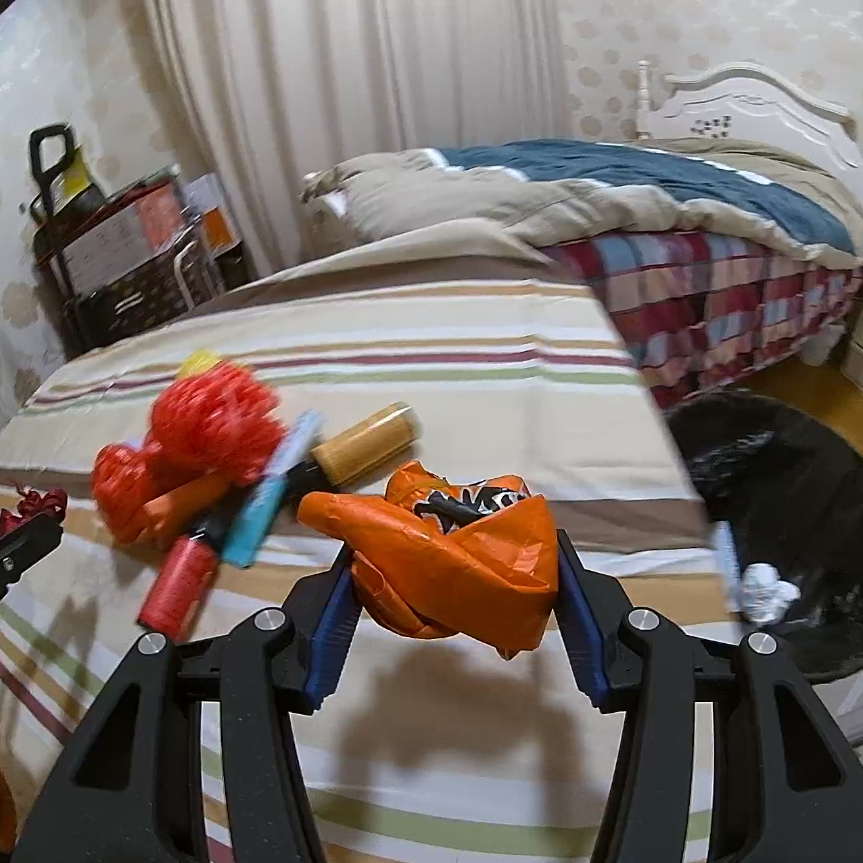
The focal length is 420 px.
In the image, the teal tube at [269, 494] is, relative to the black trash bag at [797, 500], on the left.
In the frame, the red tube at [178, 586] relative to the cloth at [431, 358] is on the left.
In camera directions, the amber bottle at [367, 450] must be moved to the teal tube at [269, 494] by 5.0 cm to the left, 2.2 cm down and 0.8 cm back.
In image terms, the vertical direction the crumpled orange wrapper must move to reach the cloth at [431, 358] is up.
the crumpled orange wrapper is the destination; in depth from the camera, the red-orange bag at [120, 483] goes closer
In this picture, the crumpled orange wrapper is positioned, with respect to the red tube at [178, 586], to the right.
